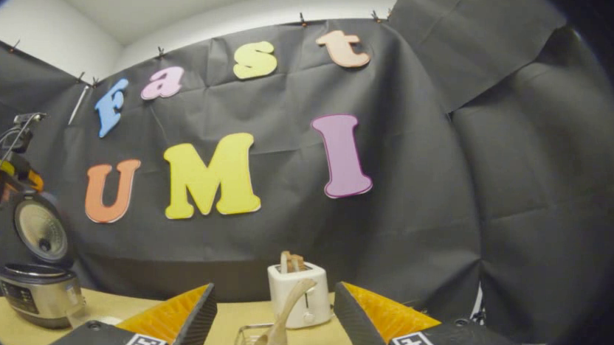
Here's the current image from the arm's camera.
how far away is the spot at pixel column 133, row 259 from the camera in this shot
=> 67.0 cm
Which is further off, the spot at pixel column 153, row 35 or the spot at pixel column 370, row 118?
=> the spot at pixel column 153, row 35
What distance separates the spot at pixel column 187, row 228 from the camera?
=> 72.8 cm
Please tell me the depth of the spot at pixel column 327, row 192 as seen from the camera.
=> 74.6 cm
